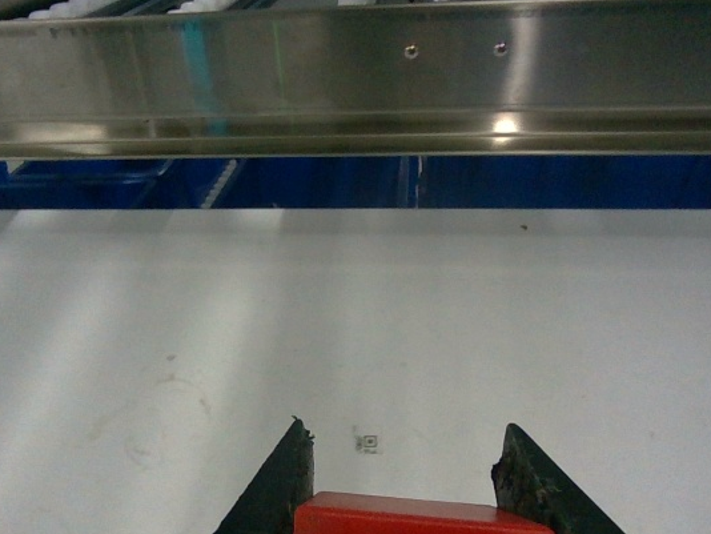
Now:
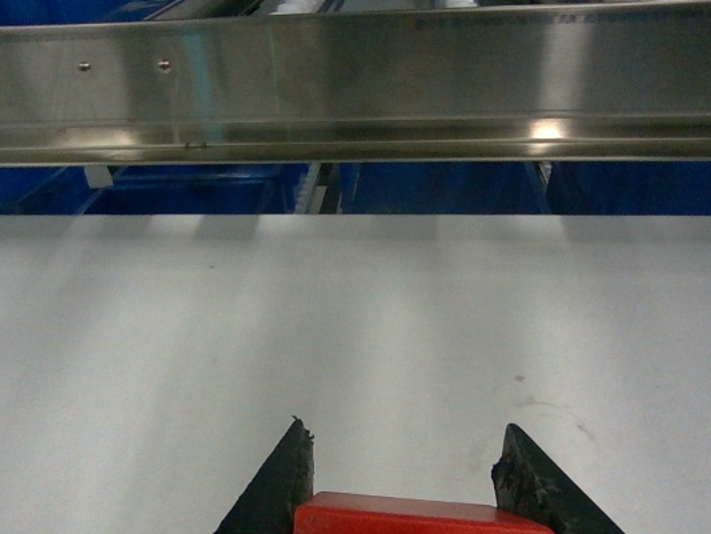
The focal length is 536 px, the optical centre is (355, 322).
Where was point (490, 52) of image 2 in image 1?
[125, 59]
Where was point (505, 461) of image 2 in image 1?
on the gripper
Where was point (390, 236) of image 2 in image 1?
[127, 229]
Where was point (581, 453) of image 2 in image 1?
[190, 426]
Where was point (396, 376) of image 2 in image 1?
[67, 355]
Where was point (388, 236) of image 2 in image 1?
[125, 229]
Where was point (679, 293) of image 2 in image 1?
[357, 283]
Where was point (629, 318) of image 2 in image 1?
[298, 306]
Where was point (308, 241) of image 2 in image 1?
[53, 233]
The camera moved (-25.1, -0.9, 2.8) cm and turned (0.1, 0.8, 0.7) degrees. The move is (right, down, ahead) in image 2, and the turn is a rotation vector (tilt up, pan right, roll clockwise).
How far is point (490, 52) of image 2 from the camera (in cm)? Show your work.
Match in image 1: (125, 59)
Lens distortion: small
Corrected for the turn = (125, 59) rotated by (-0.1, -0.8, -0.7) degrees = (113, 61)
Parallax in x = 113 - 490 = -377 px
Pixels from centre = 113 - 355 = -242 px
Depth = (focal length * move right - pixels from centre * move ahead) / parallax = (536 * (-25.1) - (-242) * 2.8) / (-377) = (-13453.6 - (-677.6)) / (-377) = -12776 / (-377) = 33.9 cm
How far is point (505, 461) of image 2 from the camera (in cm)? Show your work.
Match in image 1: it moves with the camera, so can't triangulate
Estimated depth: about 9.7 cm
